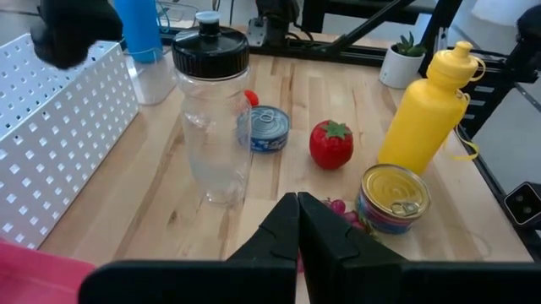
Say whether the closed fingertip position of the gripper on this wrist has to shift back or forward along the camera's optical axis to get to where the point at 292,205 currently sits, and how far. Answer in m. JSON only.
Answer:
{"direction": "back", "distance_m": 0.018}

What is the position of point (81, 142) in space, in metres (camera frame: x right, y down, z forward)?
(-0.245, -0.016, 0.348)

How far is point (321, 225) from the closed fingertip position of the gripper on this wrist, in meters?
0.033

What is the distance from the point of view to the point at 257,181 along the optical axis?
391mm

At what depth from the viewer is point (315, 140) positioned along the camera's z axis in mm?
394

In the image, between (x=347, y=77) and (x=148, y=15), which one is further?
(x=347, y=77)

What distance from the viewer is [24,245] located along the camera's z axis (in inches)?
11.11

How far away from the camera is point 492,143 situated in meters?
1.853

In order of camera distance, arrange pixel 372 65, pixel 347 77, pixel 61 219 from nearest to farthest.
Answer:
pixel 61 219 < pixel 347 77 < pixel 372 65

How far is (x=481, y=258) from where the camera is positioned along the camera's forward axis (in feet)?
1.072

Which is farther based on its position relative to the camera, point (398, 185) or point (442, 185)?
point (442, 185)

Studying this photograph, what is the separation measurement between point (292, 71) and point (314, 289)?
599 mm

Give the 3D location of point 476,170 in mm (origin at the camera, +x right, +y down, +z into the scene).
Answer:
(327, 25, 436)

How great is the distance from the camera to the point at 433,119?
0.332 m

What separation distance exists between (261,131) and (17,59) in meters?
0.368

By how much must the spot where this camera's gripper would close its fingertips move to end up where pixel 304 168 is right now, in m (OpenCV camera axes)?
(0.038, 0.002, 0.305)

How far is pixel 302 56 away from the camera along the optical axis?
2.221ft

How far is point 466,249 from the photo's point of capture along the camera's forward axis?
33.5cm

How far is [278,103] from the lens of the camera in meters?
0.534

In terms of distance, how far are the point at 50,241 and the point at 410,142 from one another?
45.6cm

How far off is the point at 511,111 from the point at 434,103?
8.303 feet

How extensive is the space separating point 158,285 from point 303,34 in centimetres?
81.3

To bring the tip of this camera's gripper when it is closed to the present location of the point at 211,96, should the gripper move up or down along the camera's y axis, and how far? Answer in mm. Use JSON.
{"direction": "up", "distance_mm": 71}

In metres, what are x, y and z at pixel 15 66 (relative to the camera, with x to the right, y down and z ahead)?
(-0.373, -0.128, 0.394)

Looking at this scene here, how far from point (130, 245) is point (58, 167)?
0.124 m

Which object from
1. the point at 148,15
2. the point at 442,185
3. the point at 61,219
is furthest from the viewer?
the point at 148,15

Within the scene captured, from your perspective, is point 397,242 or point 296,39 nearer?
point 397,242
